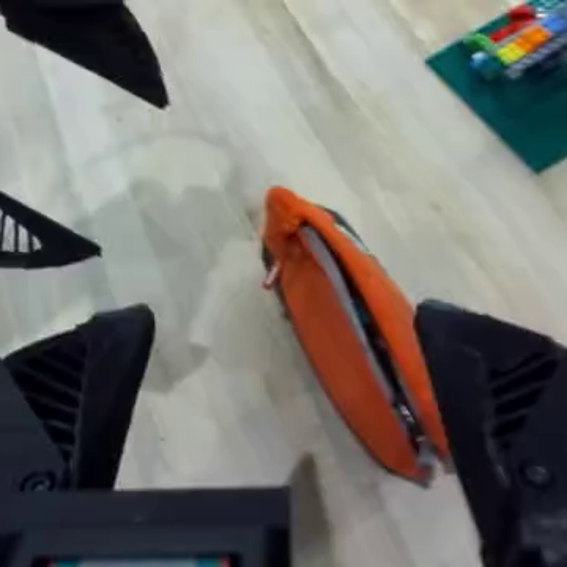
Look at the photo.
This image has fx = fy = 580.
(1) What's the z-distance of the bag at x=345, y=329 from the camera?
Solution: 37.3 centimetres
